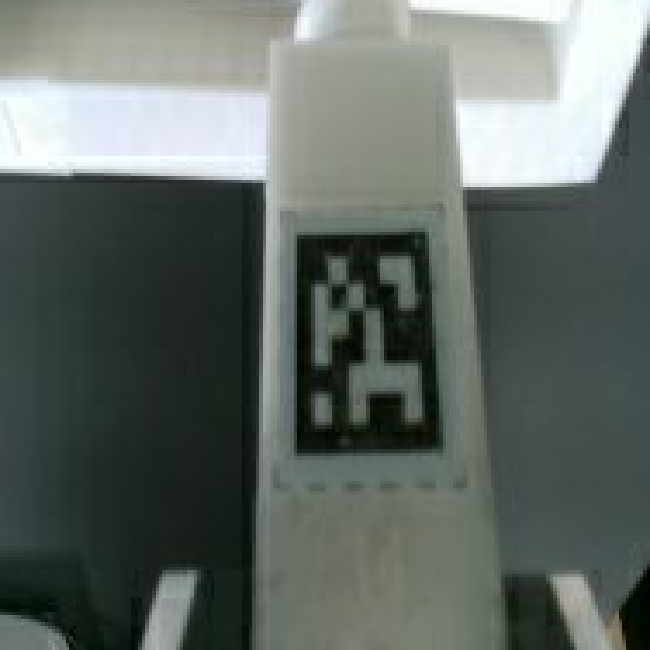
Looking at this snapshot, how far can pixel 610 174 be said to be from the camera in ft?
0.715

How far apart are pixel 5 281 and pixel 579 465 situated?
30.4 centimetres

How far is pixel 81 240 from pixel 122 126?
0.262 feet

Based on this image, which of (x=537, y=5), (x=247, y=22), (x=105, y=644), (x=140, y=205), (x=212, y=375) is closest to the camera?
(x=537, y=5)

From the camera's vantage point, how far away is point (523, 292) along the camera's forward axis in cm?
25.0

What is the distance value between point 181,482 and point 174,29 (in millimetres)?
190

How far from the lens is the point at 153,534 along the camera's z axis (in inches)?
13.95

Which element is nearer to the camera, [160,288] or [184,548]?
[160,288]

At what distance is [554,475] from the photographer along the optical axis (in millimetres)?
321

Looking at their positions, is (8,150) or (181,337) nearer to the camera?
(8,150)

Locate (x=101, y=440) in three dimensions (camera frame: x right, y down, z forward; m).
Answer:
(-0.123, 0.036, 0.305)

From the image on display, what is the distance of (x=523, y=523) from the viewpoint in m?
0.347

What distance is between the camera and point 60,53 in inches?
6.55

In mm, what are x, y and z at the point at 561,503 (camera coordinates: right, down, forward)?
(146, 62, 336)

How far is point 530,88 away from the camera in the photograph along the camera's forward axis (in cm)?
16.9

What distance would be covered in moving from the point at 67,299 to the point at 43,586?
0.624 ft

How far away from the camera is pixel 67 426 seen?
11.74 inches

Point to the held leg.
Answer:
(371, 316)
